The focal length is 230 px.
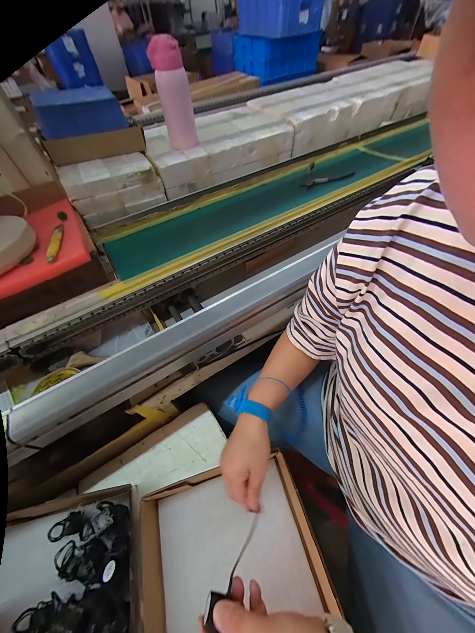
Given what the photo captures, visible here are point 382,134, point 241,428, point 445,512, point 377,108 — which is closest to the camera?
point 445,512

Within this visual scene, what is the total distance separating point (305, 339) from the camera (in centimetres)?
37.9

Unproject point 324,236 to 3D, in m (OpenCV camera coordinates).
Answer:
(0.239, -0.219, 0.630)

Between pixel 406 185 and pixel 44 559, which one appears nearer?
pixel 406 185

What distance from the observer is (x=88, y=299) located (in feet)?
1.295

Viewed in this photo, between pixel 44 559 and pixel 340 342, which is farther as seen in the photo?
pixel 44 559

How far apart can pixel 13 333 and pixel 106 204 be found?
0.374 m

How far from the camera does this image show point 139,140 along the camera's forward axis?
0.662 meters

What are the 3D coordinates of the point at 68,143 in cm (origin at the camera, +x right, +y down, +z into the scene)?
(-40.1, -41.1, 54.6)

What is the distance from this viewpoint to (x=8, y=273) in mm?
391

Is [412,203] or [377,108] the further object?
[377,108]

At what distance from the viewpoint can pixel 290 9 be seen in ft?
5.316

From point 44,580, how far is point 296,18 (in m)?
2.931

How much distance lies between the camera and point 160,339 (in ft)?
1.127

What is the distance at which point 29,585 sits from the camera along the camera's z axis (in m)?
0.339

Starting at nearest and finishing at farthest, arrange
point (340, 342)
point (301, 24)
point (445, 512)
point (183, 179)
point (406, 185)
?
point (445, 512) < point (406, 185) < point (340, 342) < point (183, 179) < point (301, 24)

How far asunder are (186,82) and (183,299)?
21.21 inches

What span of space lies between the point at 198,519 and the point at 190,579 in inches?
2.64

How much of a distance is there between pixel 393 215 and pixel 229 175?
0.619 m

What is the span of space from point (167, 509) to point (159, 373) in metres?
0.243

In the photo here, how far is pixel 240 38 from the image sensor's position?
1.854 meters

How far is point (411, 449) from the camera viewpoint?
194mm

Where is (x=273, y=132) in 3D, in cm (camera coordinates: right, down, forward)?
(10.9, -55.9, 70.0)
